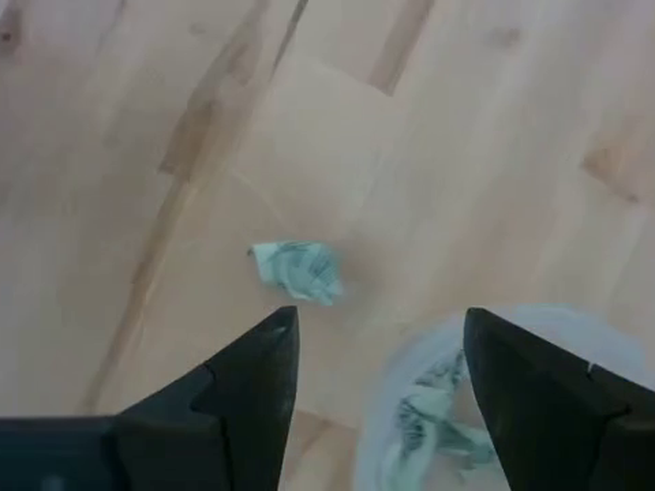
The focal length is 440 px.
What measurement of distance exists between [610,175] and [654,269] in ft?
0.176

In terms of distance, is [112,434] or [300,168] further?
[300,168]

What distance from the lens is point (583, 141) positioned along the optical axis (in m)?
0.205

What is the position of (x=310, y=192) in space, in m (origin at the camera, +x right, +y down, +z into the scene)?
(-0.007, -0.022, 0.184)

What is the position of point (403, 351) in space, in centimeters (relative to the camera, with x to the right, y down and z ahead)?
(3.3, 4.6, 19.1)

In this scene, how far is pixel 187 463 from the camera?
1.83 inches

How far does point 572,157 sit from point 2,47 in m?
0.240

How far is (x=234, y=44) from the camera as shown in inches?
7.03

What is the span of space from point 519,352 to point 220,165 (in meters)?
0.137

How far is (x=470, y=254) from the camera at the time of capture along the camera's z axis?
0.196m

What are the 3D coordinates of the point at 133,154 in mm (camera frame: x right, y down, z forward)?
(-75, -35, 174)

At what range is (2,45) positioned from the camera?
0.166m

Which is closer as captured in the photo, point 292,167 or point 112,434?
point 112,434

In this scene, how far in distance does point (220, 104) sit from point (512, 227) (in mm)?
138

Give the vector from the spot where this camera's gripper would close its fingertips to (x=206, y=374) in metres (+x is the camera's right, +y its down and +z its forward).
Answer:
(-0.033, 0.000, -0.038)

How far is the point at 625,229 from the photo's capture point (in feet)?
0.689

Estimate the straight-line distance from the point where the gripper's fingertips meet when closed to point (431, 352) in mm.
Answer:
93

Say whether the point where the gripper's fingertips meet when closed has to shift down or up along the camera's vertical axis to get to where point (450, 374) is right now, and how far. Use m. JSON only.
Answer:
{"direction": "down", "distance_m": 0.037}

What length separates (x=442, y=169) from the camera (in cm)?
19.3

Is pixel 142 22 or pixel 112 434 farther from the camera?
pixel 142 22

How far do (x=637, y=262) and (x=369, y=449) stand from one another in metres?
0.159

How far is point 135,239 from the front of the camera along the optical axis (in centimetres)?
17.5

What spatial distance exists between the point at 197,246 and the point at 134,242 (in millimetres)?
24

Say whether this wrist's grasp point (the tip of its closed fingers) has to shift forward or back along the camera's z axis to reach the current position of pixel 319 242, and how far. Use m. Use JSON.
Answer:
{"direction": "forward", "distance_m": 0.074}

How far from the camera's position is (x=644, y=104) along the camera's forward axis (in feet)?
0.694
